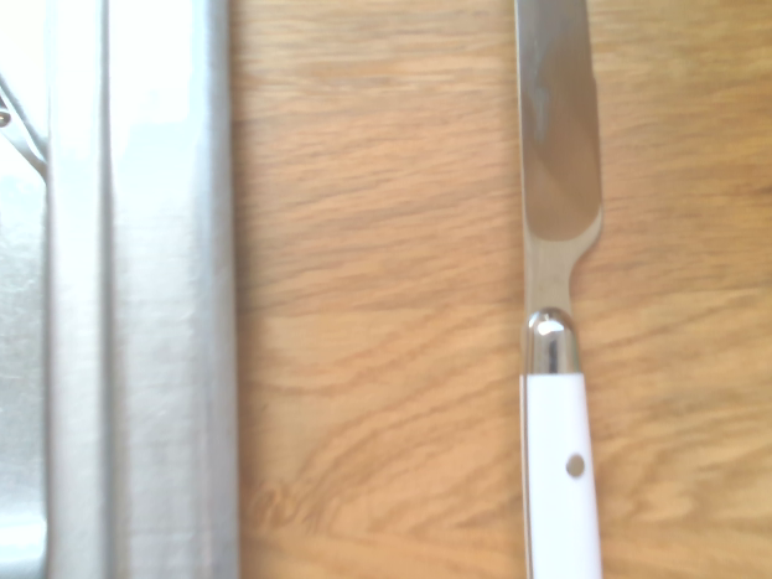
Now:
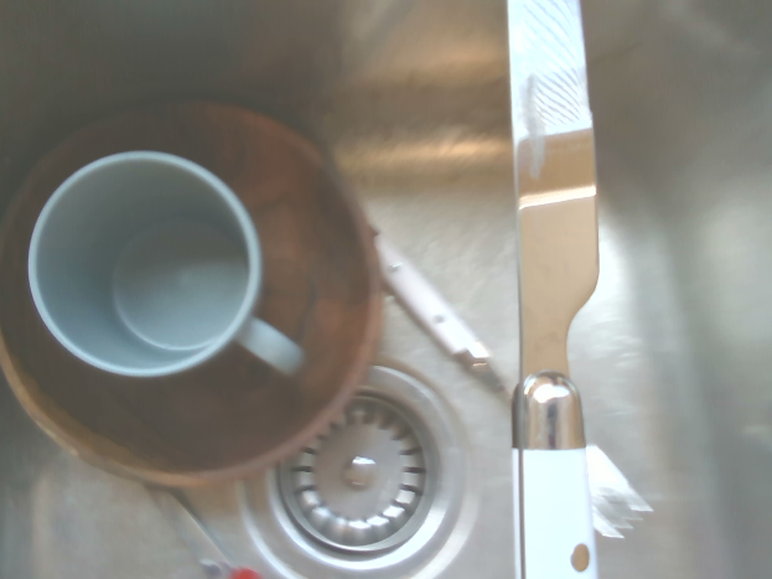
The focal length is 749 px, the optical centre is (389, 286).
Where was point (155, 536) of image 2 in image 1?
out of view
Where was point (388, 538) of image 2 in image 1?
out of view
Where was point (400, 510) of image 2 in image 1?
out of view
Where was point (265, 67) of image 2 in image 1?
out of view
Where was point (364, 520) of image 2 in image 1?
out of view
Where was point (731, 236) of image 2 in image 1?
out of view
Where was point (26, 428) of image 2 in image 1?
out of view
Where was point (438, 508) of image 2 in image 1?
out of view
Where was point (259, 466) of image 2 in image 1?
out of view
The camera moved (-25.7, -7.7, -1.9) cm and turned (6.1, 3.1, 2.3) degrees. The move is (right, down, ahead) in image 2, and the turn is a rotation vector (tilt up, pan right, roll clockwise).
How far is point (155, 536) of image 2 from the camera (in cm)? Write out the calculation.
Match in image 1: out of view, so can't triangulate
Estimated depth ~ 37.7 cm
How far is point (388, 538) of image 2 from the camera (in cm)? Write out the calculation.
Match in image 1: out of view, so can't triangulate
Estimated depth ~ 39.0 cm
